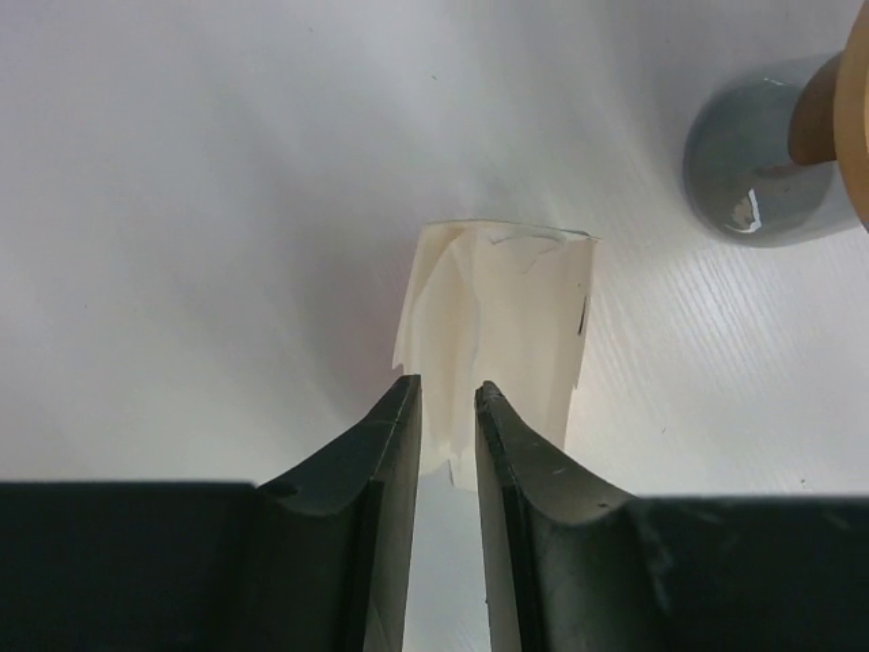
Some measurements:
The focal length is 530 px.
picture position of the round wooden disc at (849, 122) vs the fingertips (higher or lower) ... higher
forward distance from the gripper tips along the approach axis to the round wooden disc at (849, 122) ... 0.06 m
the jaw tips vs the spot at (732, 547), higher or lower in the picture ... higher
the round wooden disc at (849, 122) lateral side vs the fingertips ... right
